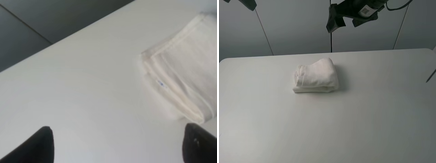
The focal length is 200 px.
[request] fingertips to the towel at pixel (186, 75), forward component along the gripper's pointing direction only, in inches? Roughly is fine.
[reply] The gripper's remaining advance to be level with the towel at pixel (186, 75) is 11 inches.
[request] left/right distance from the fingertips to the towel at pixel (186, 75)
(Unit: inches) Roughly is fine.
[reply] Relative to the jaws, the side-to-side position of the towel at pixel (186, 75) is 6 inches to the right.
